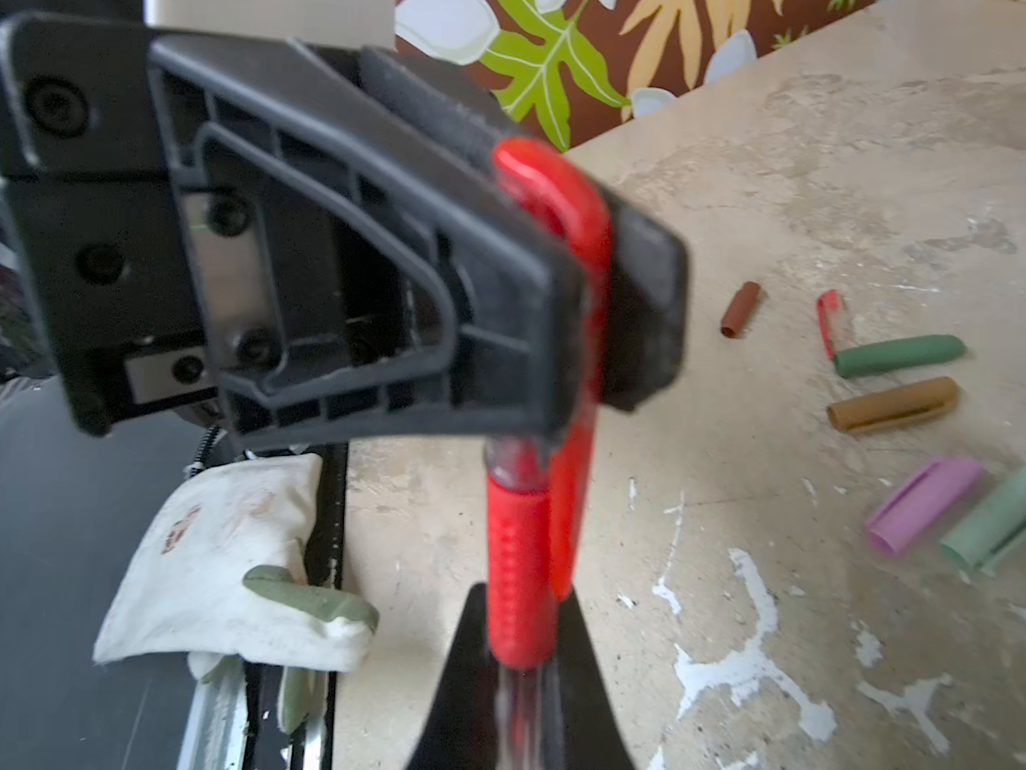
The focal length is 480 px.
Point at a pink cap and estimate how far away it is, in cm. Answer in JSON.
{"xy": [940, 481], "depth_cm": 21.7}
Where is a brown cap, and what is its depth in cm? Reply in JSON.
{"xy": [897, 407], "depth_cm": 24.6}
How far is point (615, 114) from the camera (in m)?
0.612
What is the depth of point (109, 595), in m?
0.362
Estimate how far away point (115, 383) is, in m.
0.093
